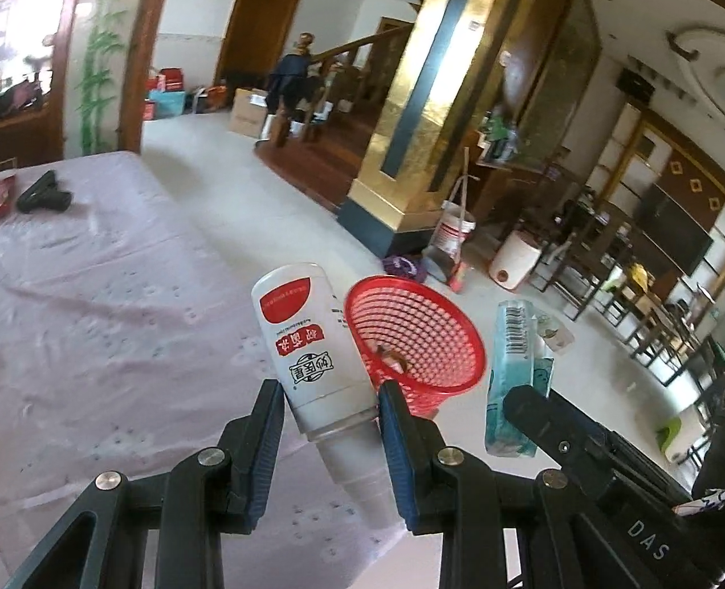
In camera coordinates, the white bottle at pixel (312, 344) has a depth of 0.11 m.
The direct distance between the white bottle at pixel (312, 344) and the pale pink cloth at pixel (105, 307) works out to 0.35 m.
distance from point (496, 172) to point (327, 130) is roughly 1.57 m
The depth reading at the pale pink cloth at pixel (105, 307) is 0.32 m.
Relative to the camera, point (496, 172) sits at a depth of 2.41 m.
